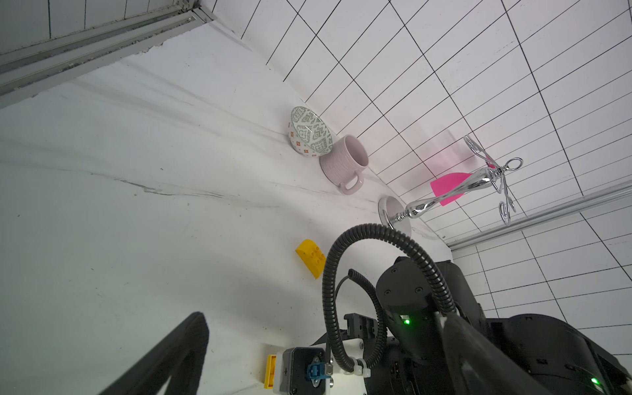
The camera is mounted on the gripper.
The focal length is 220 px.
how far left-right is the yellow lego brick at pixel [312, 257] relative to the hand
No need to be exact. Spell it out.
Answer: one inch left
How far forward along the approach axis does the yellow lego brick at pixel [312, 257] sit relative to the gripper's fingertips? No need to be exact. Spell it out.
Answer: ten inches
